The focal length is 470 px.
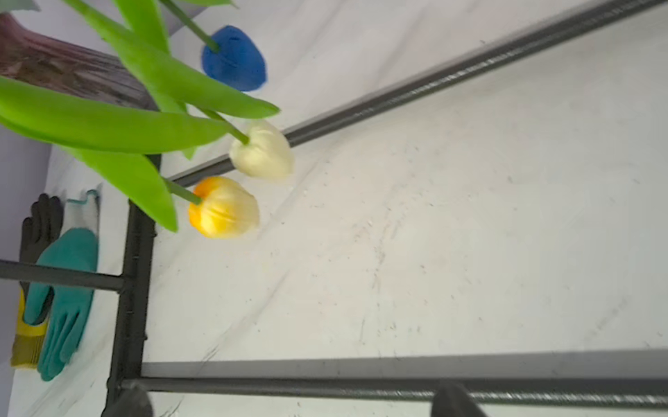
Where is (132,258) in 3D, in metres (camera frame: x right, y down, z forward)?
(-0.226, 0.051, 0.511)

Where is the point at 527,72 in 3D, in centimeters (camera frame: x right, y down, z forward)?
(12.5, -8.5, 31.2)

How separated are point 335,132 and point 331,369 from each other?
174 mm

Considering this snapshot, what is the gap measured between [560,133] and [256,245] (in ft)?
0.849

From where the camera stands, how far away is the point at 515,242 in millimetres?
300

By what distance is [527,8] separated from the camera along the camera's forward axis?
31.9 centimetres

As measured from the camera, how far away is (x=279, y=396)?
36.9cm

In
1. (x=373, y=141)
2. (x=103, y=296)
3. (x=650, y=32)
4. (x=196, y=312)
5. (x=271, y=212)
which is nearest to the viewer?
(x=650, y=32)

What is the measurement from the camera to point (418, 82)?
1.150ft

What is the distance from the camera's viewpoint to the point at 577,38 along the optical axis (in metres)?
0.297

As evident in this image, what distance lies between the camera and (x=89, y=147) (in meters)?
0.174

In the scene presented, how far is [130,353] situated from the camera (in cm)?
48.7

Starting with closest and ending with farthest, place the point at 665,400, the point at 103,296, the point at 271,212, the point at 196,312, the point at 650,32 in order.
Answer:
the point at 665,400, the point at 650,32, the point at 271,212, the point at 196,312, the point at 103,296

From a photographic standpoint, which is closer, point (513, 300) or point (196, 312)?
point (513, 300)

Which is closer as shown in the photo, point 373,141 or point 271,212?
point 373,141

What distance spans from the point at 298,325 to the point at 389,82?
19.6 cm

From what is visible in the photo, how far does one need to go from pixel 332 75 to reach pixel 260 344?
0.742ft

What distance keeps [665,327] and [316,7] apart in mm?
351

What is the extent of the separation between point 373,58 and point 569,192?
181mm

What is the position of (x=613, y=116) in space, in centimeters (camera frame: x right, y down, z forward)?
(15.8, -5.0, 28.0)

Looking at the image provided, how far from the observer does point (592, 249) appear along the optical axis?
27.6 cm

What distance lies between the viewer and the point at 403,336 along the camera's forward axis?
331 millimetres

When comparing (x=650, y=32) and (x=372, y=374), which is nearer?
(x=650, y=32)
